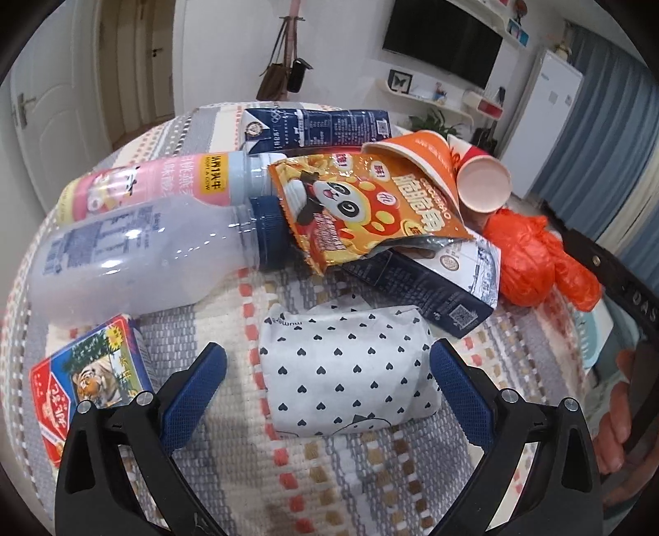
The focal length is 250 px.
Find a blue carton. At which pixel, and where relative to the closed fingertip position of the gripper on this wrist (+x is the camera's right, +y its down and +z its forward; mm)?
(437,289), offset (50, -28, -19)

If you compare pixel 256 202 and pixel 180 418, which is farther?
pixel 256 202

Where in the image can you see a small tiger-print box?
(91, 379)

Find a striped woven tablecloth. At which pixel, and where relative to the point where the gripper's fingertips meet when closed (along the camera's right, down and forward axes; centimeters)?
(363, 478), offset (1.4, 5.2, -5.0)

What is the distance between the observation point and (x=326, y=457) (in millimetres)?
85

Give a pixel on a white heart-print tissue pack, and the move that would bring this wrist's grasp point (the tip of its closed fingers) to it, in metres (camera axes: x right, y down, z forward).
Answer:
(346, 367), offset (0.007, 0.001, -0.038)

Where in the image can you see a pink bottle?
(157,186)

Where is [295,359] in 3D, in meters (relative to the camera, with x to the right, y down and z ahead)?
(-0.013, 0.032, 0.091)

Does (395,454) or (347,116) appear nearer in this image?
(395,454)

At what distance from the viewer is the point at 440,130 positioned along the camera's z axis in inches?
61.37

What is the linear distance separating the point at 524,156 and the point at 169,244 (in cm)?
279.0

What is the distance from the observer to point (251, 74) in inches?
44.06

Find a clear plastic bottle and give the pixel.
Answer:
(136, 260)

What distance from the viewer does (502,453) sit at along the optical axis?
40 millimetres

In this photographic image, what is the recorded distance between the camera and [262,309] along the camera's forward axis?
0.120 m

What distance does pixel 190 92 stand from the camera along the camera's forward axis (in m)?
1.067

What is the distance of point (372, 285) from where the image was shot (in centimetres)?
13.5

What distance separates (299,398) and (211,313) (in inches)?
2.37

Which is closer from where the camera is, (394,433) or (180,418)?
(180,418)

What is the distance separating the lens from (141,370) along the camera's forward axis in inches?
3.06

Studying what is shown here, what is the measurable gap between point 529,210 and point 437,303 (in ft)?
9.340

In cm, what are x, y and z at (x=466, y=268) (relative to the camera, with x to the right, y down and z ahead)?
(6.8, -0.3, 11.4)

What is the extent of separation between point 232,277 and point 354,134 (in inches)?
4.95
